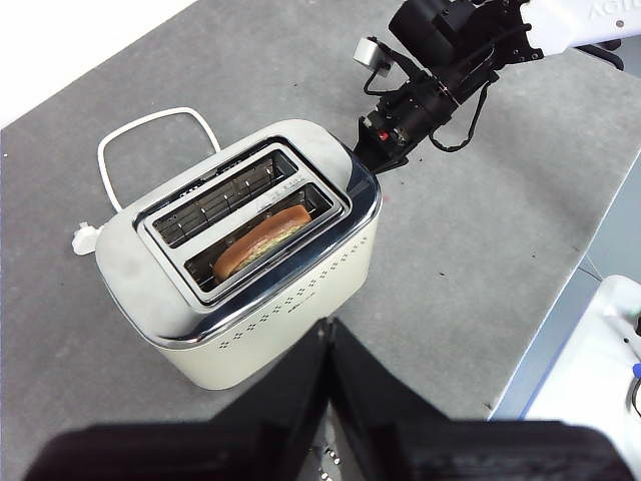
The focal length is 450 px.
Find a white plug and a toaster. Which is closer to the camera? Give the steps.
White plug: pixel (85, 237), depth ≈ 57.5 cm
Toaster: pixel (218, 328), depth ≈ 35.7 cm
Compare the depths: 35.7 < 57.5
Closer: toaster
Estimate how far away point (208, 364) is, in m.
0.404
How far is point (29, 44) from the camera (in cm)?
65.2
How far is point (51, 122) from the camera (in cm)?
69.4
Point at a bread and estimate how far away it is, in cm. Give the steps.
Position in the image: (274, 229)
Opposite edges: (213, 271), (305, 209)
Apparent size = sqrt((305 - 213)^2 + (271 - 209)^2) = 111 px
Physical size ≈ 10.0 cm
Depth = focal length * physical size / apparent size = 450 * 10.0 / 111 = 40.5 cm
